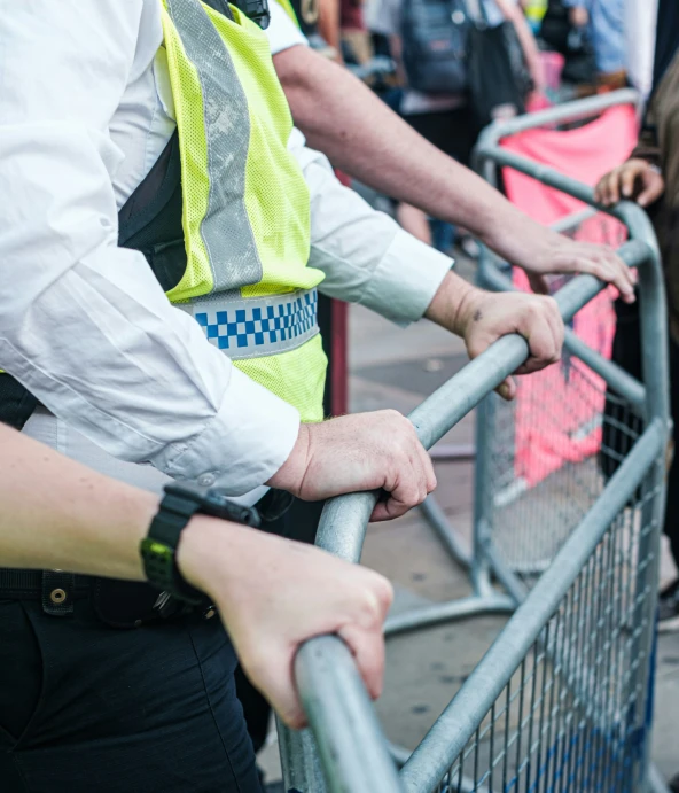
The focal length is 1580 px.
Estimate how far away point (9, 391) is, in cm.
132.5
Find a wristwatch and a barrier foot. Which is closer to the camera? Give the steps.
Wristwatch: pixel (172, 531), depth ~ 114.4 cm
Barrier foot: pixel (449, 612), depth ~ 266.1 cm
Depths: 114.4 < 266.1
Closer: wristwatch
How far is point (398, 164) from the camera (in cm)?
184.0
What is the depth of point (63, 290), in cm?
124.6
